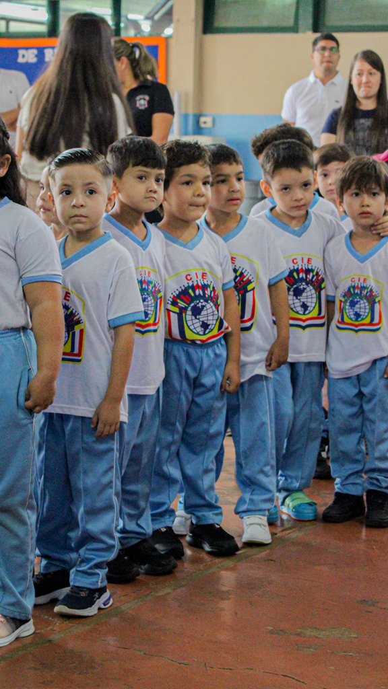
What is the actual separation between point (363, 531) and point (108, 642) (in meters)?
1.15

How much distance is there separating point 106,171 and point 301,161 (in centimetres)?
87

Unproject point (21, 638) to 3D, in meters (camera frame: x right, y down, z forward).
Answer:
(-0.40, 0.68, 2.08)

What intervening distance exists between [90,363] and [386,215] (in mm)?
1320

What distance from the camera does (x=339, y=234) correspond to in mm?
3102

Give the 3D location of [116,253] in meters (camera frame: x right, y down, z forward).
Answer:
(-0.19, -0.23, 2.25)

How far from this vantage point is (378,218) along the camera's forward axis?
9.92 feet

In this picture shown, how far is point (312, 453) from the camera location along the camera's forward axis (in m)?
3.09

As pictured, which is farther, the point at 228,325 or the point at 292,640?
the point at 228,325

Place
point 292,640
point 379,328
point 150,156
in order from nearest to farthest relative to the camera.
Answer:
point 292,640
point 150,156
point 379,328

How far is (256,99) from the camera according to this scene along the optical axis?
28.7 feet

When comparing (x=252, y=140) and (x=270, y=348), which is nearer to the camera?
(x=270, y=348)

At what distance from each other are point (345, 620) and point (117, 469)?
26.8 inches

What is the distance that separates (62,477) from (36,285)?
563 millimetres

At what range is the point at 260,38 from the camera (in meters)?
8.66

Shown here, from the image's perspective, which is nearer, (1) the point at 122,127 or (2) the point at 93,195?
(2) the point at 93,195

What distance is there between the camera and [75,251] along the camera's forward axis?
226cm

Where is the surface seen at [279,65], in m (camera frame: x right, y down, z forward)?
(0.82, -2.67, 8.59)

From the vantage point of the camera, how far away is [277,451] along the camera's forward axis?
299 centimetres

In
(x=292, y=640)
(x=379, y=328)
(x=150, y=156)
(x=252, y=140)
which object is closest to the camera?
(x=292, y=640)

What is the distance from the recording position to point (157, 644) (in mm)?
2059

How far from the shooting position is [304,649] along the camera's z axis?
205 centimetres

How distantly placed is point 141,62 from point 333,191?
1023 mm
